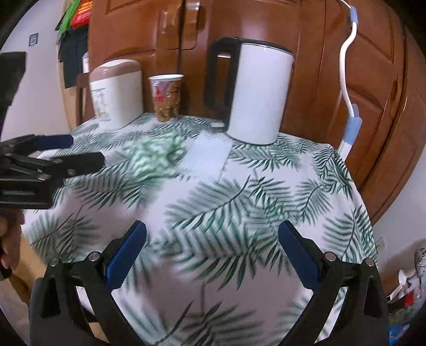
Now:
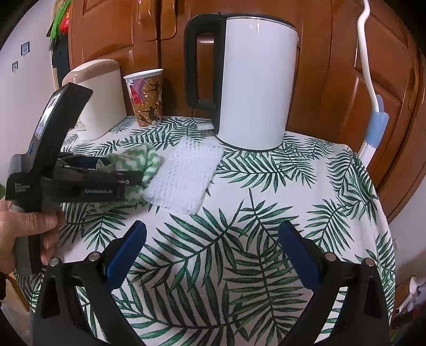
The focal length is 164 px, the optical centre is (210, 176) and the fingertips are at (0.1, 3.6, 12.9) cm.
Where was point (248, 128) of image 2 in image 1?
[251, 127]
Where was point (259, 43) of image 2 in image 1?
[265, 64]
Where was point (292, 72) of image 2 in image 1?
[286, 86]
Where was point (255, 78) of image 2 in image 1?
[260, 90]
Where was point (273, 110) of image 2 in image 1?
[271, 115]
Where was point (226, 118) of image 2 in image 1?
[236, 119]
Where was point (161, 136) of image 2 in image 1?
[180, 130]
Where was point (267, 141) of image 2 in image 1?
[265, 139]
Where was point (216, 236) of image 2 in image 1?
[233, 195]
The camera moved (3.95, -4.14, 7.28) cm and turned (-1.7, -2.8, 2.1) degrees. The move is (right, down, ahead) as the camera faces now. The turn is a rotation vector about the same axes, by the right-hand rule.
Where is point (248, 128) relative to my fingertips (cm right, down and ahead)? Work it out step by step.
Same point in image 1: (251, 127)
Lens distortion: too large to triangulate
Depth ≈ 24.7 cm
Right of the camera ≈ 5.9 cm
Down from the camera ≈ -7.6 cm
Offset = (right, down, depth) − fingertips = (5.9, -7.6, 24.7) − (0.1, 3.6, 12.9) = (5.8, -11.2, 11.8) cm
Between the fingers? no
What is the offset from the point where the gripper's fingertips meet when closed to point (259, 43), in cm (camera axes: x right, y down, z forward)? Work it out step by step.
Same point in image 1: (265, 64)
Lens distortion: too large to triangulate
Depth ≈ 16.0 cm
Right of the camera ≈ 6.7 cm
Down from the camera ≈ -18.0 cm
Offset = (right, down, depth) − fingertips = (6.7, -18.0, 16.0) − (0.1, 3.6, 12.9) = (6.6, -21.6, 3.1) cm
Between the fingers? no
